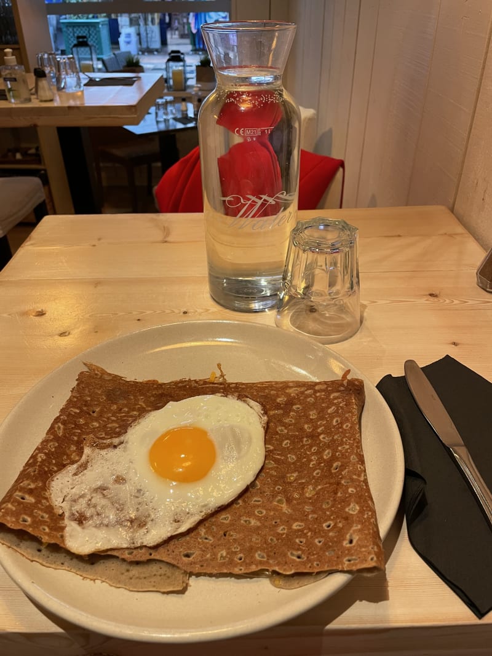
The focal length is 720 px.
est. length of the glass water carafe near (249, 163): 246mm
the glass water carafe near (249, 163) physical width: 82mm
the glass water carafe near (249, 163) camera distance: 608mm
